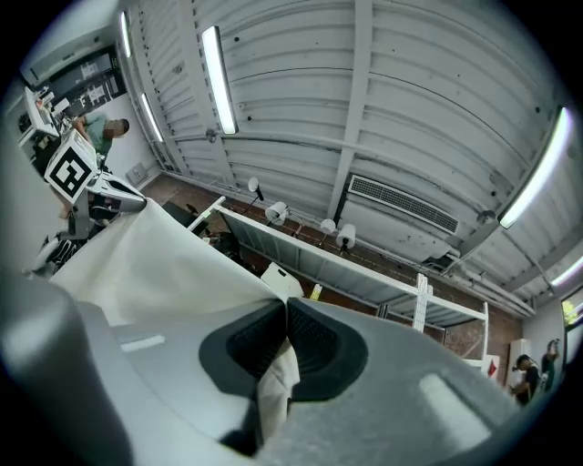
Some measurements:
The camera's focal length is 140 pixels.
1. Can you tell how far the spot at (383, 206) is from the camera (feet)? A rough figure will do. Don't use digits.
Four feet.
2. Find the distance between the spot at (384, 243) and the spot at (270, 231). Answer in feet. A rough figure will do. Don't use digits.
Four feet.
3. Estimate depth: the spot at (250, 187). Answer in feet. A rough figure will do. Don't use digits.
Five feet.
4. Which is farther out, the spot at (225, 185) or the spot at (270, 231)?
The spot at (225, 185).
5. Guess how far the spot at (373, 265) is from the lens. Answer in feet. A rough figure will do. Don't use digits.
Five feet.
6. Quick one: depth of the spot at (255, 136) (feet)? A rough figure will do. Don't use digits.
Five feet.
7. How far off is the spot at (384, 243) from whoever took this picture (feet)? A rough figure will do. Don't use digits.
Five feet.
